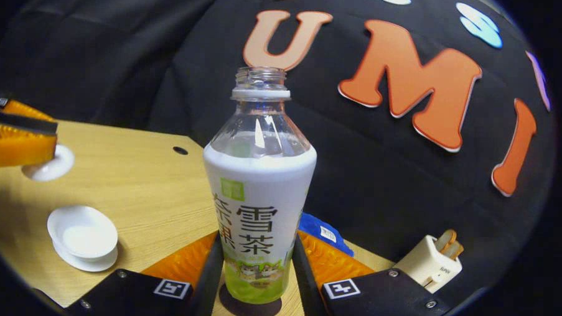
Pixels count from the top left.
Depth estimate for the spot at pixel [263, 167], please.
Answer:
7.3 cm
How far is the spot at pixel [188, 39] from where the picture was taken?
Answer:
55.6 cm
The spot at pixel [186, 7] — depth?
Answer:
50.5 cm
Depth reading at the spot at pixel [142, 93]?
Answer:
63.1 cm
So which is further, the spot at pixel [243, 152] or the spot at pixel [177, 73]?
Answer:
The spot at pixel [177, 73]
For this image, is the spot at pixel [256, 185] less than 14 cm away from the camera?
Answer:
Yes
